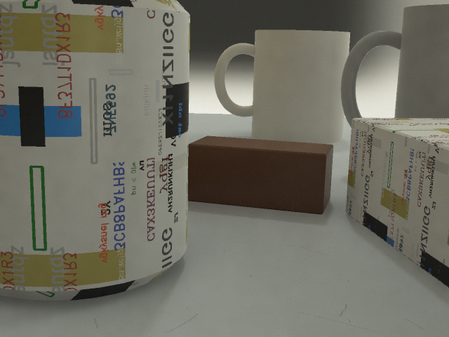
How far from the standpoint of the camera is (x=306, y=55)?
0.503 m

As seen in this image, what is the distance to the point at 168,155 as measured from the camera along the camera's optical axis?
19.9 centimetres

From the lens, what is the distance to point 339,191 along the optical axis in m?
0.351

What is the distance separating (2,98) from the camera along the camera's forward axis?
17.4 cm

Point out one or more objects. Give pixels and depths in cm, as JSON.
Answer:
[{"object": "mug", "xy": [292, 85], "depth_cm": 51.0}]

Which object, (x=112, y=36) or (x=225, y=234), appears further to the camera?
(x=225, y=234)

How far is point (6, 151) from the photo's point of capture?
177 mm

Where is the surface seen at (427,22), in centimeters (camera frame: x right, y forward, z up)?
(12.0, 34.7, 8.6)

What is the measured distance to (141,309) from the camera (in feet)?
0.616

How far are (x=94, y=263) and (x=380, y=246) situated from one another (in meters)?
0.128

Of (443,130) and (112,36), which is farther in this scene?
(443,130)

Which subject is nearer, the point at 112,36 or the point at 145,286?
the point at 112,36

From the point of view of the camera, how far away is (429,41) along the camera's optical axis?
348 millimetres

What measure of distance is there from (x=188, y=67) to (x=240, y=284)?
8.0 cm

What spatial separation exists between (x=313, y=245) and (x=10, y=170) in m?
0.132

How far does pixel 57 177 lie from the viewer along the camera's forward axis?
17.8cm

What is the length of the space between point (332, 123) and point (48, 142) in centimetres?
38.0

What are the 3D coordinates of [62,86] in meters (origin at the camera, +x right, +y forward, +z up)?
(-0.048, 0.173, 0.024)
